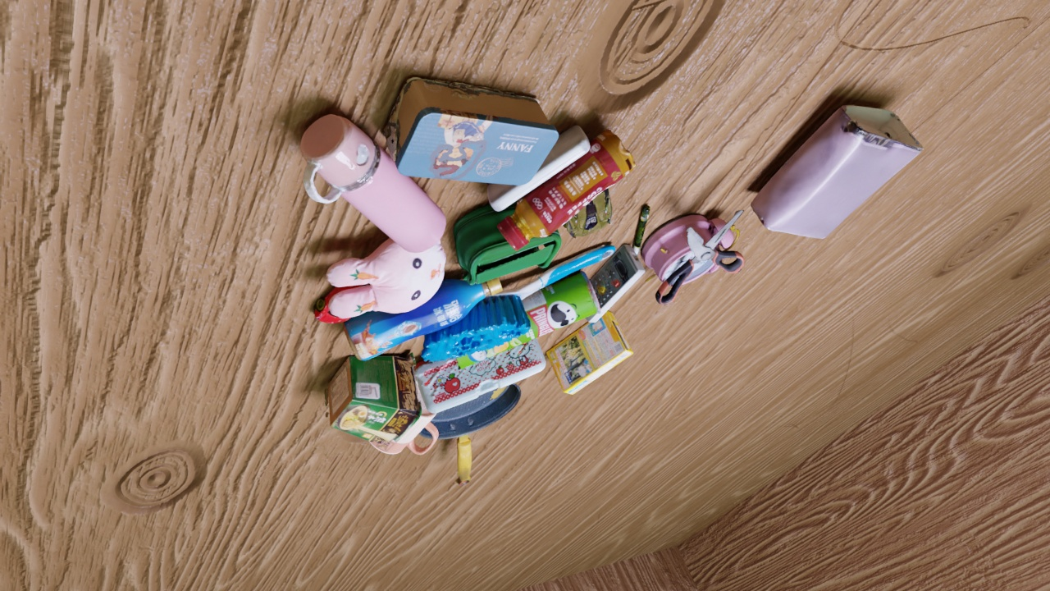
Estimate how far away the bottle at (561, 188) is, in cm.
89.1
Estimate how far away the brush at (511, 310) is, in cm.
109.3
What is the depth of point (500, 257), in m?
0.947
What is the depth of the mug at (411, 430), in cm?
124.8
